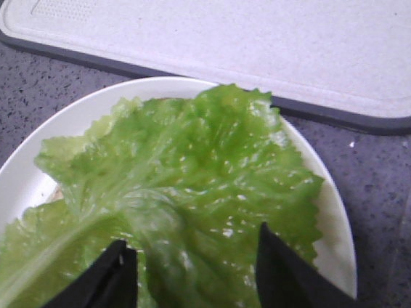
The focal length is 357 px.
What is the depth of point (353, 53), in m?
0.190
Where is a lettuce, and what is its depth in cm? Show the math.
Pixel: (189, 160)
Edges: (22, 216), (317, 216)
Size in pixels = 317 − 22 = 295 px
Physical size ≈ 13.3 cm
Distance = focal length × physical size ÷ size in pixels = 357 × 13.3 ÷ 295 = 16.1 cm
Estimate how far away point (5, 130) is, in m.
0.238
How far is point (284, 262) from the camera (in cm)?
9.2
